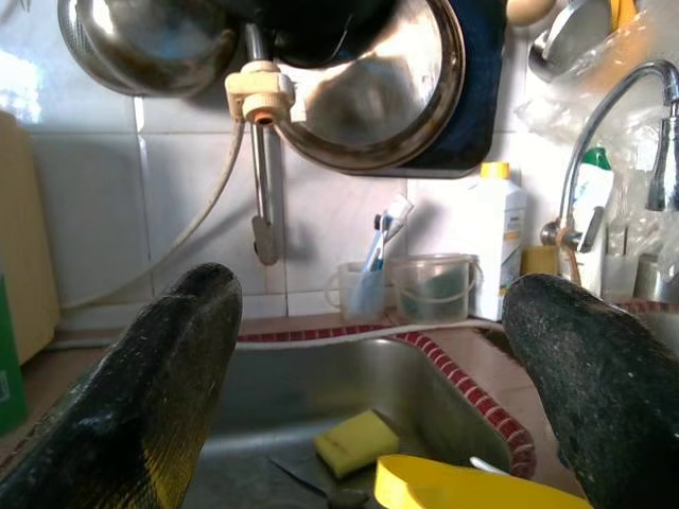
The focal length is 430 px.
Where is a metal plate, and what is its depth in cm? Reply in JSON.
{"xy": [376, 108], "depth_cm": 54.2}
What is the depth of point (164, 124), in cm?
57.2
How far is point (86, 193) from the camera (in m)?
0.564
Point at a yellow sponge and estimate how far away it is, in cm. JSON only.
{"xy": [350, 445], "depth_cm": 54.6}
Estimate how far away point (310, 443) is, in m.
0.577
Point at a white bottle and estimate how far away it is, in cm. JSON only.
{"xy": [491, 233], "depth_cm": 59.0}
